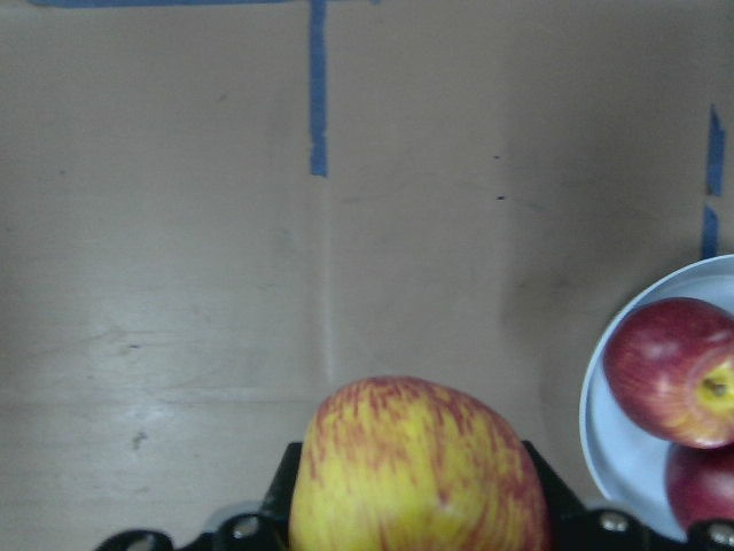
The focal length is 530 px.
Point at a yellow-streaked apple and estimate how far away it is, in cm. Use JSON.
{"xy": [411, 465], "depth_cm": 11.9}
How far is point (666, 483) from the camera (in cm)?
32.1
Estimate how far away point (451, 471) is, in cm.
11.9
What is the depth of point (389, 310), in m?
0.327
